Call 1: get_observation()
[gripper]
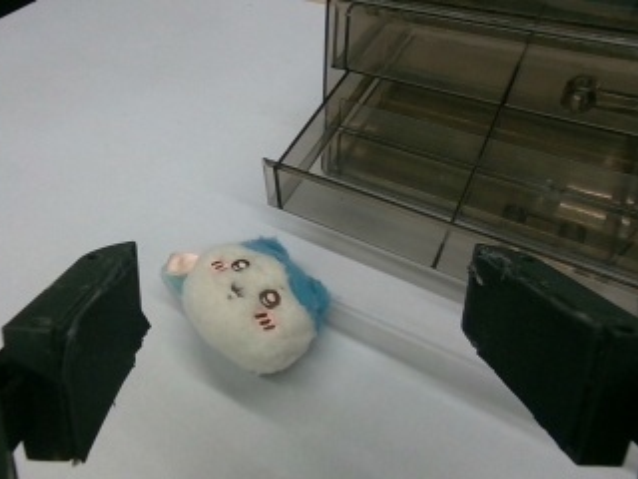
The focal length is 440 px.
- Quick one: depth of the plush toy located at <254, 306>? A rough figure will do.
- Depth: 171 millimeters.
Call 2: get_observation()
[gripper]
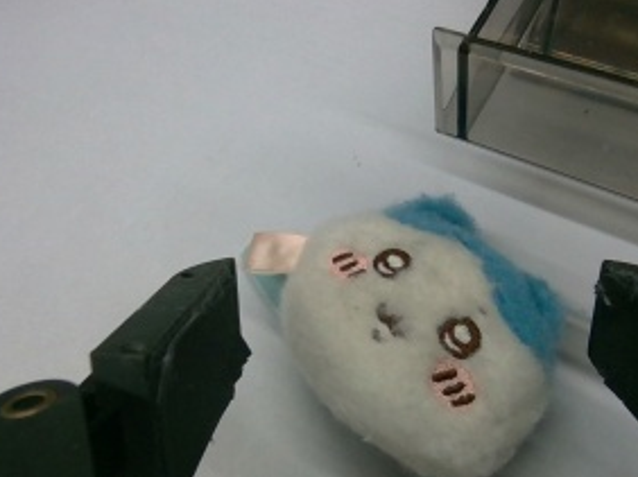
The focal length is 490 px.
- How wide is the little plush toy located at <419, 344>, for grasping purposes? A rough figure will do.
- Around 63 millimeters across.
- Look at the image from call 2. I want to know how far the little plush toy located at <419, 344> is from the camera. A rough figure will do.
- Looks like 94 millimeters.
